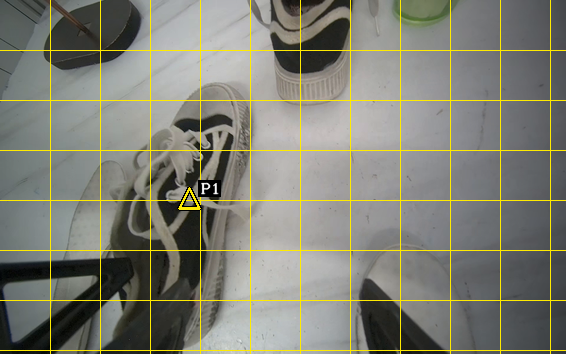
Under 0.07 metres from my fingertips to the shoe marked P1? no
